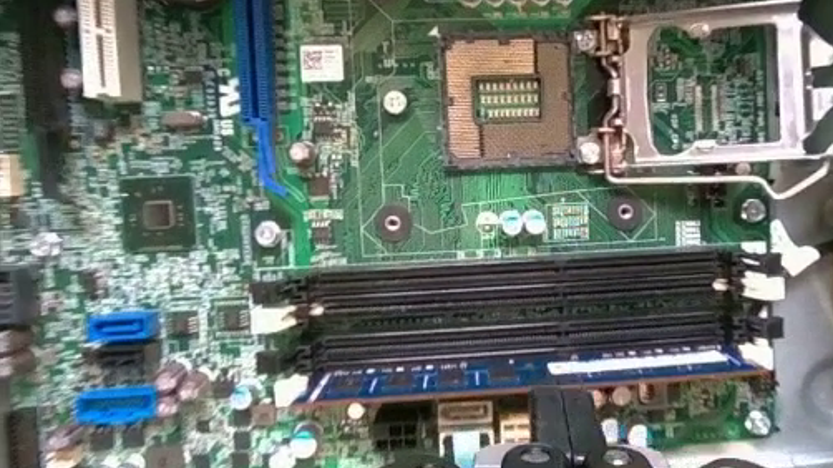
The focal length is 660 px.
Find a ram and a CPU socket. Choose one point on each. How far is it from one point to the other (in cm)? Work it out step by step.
Ram: at (483, 379), depth ≈ 19.5 cm
CPU socket: at (506, 100), depth ≈ 20.8 cm
Difference in the image plane ≈ 8.5 cm
Depth difference = 20.8 - 19.5 = 1.3 cm
Straight-line distance = √(difference in the image plane² + depth difference²) = √(8.5² + 1.3²) = 8.6 cm
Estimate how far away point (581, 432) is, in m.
0.133
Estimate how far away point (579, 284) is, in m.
0.209
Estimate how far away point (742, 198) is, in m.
0.218
